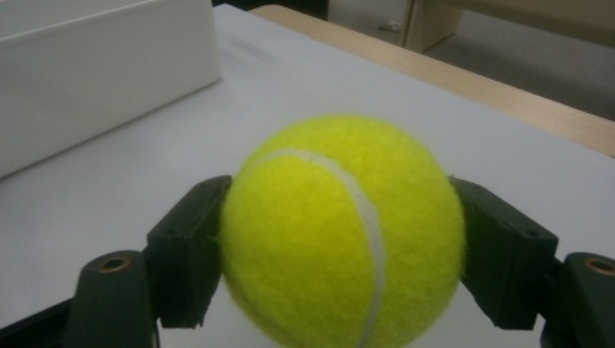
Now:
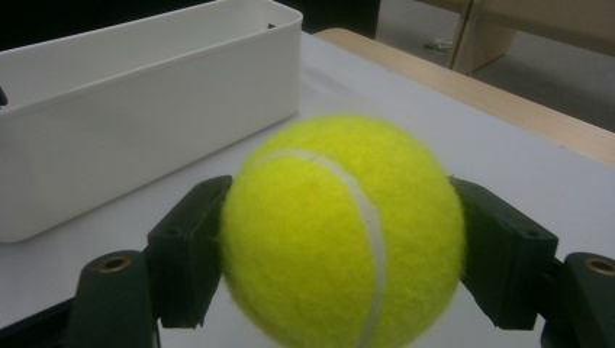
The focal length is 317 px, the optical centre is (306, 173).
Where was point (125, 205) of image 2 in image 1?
[50, 168]
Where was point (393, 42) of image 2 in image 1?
[349, 25]
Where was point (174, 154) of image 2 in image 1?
[96, 118]
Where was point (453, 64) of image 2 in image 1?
[405, 42]
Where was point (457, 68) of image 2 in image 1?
[409, 46]
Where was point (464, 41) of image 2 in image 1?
[414, 20]
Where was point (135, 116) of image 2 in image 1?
[46, 79]
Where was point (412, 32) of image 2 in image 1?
[367, 15]
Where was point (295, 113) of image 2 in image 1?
[220, 80]
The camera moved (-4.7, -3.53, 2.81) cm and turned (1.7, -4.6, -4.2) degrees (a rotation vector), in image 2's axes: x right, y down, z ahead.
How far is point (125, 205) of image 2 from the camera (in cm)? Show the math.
In image 1: (50, 168)
Lens distortion: small
With the camera's turn undone = (50, 168) rotated by (-1.7, 4.6, 4.2) degrees = (90, 161)
Shift in y = 161 - 205 = -44 px
Pixels from centre = 161 - 173 = -12 px
Depth = (focal length * move down - pixels from centre * move ahead) / shift = (317 * (-3.53) - (-12) * 2.81) / (-44) = (-1119.01 - (-33.72)) / (-44) = -1085.29 / (-44) = 24.7 cm
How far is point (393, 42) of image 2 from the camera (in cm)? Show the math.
In image 1: (349, 25)
Lens distortion: small
With the camera's turn undone = (349, 25) rotated by (-1.7, 4.6, 4.2) degrees = (385, 39)
Shift in x = 385 - 393 = -8 px, too small to triangulate
Depth by eye: about 203.8 cm
